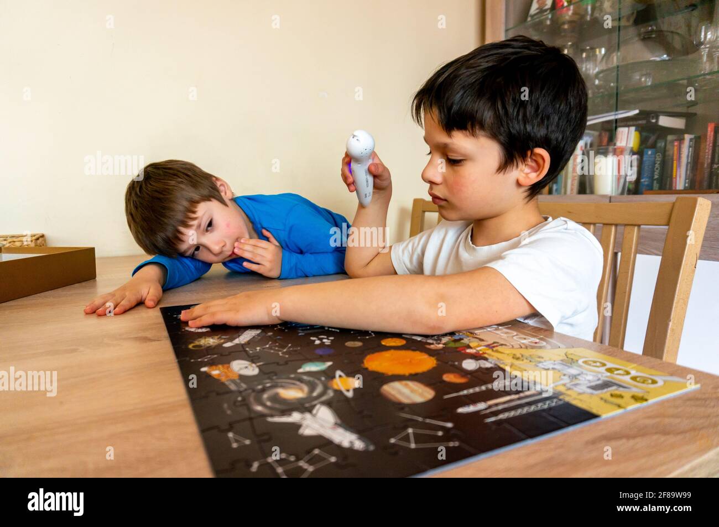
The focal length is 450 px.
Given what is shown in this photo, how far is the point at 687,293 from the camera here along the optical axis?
72 cm

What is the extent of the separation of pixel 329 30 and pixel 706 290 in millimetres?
1420

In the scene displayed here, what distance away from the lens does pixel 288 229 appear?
1146 mm

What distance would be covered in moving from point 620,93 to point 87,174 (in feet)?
5.73

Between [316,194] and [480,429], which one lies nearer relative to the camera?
[480,429]

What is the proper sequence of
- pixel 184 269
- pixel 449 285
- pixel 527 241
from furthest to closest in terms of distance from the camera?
pixel 184 269 → pixel 527 241 → pixel 449 285

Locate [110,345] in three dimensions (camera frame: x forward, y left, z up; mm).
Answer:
(511, 284, -93)

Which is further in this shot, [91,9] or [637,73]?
[637,73]

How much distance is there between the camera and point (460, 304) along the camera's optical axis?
52cm

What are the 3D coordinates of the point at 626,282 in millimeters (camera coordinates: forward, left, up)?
(793, -472, -33)

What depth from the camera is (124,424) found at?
1.06ft

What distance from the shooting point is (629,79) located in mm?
1550

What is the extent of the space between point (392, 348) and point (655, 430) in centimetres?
23

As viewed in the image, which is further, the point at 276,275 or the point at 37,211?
the point at 37,211

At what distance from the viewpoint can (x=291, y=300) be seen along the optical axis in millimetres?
565

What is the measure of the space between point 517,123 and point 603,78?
1.20m

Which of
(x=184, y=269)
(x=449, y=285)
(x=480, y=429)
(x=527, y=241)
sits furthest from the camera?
(x=184, y=269)

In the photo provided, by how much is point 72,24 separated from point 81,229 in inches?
21.9

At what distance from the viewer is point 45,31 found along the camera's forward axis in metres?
1.20

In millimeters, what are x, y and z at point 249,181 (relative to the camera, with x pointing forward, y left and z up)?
(1445, 354, 265)

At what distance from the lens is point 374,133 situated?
1.63 meters

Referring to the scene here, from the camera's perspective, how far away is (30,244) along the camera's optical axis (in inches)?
47.1

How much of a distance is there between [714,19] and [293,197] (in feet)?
4.48
